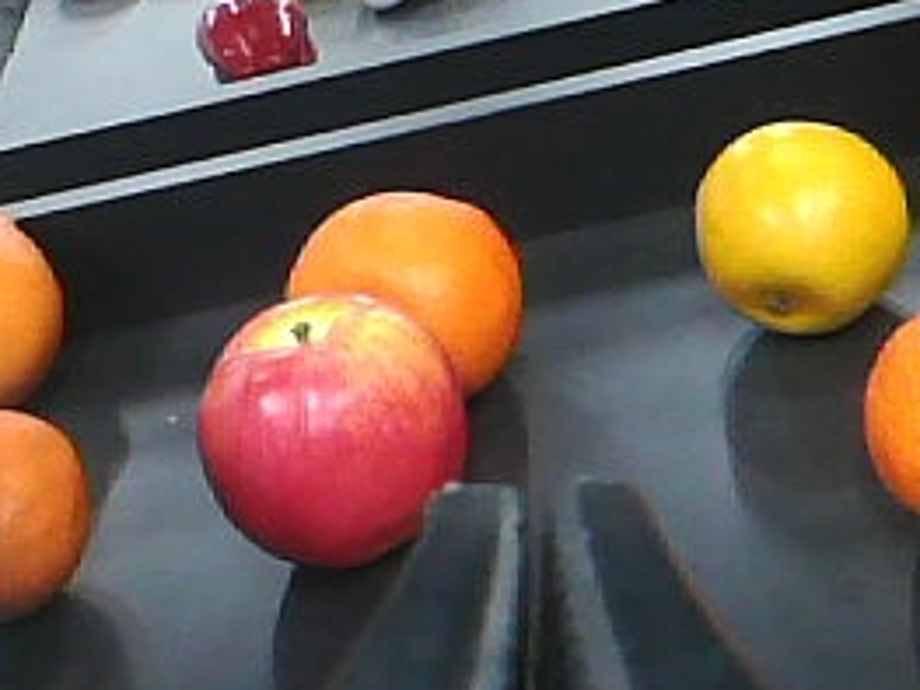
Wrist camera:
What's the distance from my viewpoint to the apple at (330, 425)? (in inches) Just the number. 23.4
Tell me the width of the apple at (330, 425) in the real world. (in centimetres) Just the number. 9.1
